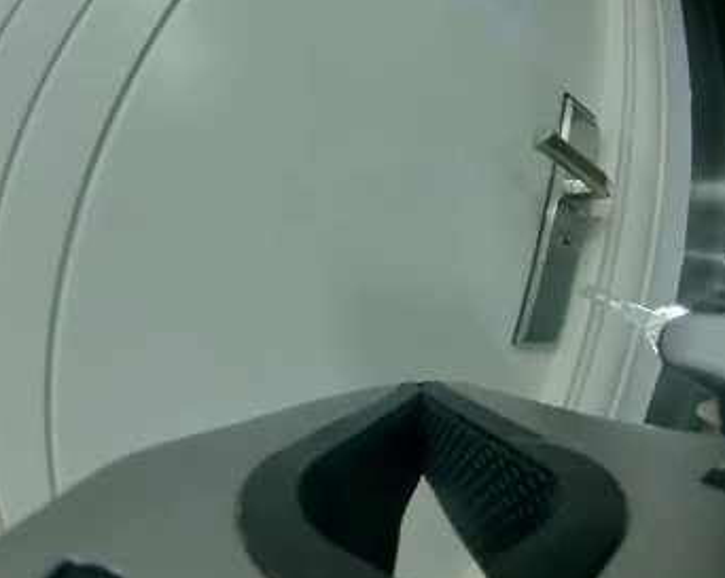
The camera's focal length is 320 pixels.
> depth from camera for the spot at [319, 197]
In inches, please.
10.3 inches
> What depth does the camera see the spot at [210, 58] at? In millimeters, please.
215 millimeters
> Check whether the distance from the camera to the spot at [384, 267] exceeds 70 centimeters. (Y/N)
N
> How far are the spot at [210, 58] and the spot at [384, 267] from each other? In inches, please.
9.2 inches
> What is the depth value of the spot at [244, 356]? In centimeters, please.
26.4 centimeters
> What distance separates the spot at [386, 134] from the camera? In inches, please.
10.5 inches
